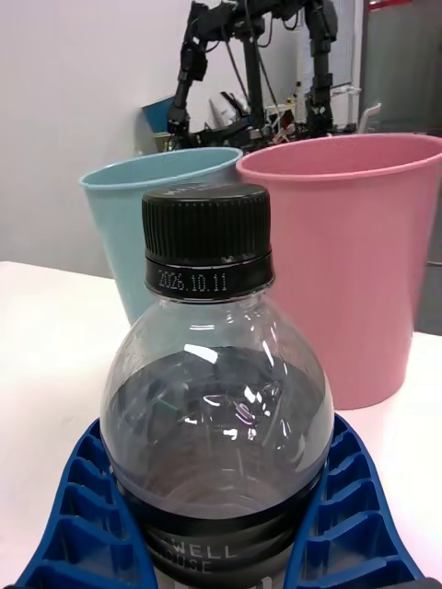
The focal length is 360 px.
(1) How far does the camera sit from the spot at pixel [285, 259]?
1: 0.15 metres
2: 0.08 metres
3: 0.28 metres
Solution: 3
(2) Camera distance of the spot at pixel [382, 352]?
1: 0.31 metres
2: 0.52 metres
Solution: 1
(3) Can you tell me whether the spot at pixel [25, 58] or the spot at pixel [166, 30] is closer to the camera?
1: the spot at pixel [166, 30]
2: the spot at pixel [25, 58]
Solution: 2
